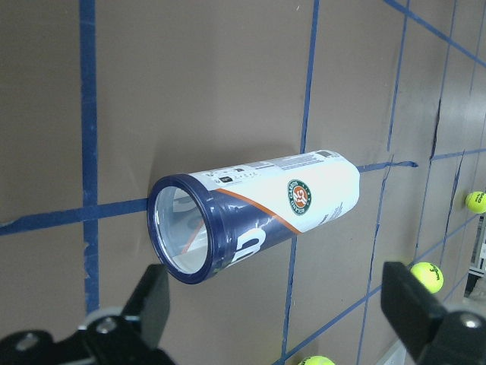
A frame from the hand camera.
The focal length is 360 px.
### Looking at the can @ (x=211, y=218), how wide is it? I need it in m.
0.068m

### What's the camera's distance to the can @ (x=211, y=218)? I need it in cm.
22.7cm

